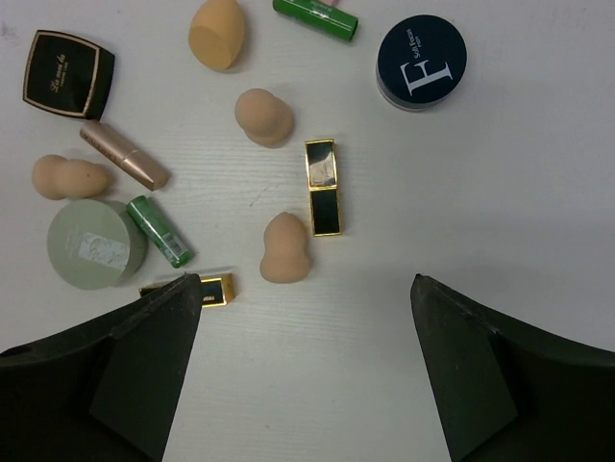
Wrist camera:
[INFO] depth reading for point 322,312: 12.5 inches
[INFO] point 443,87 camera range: 10.7 inches
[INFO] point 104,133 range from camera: 12.4 inches
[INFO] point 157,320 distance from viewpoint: 4.2 inches
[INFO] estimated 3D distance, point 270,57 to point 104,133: 6.0 inches
